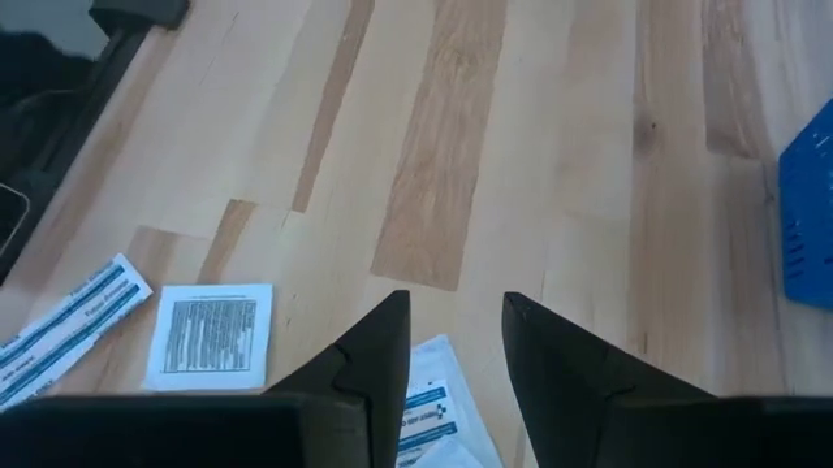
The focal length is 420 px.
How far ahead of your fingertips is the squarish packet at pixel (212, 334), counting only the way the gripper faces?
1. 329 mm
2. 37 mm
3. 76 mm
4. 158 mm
3
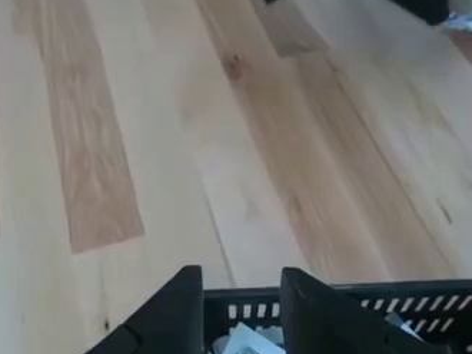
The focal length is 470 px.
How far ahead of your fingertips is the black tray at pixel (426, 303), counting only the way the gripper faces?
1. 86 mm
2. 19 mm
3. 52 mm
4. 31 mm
1
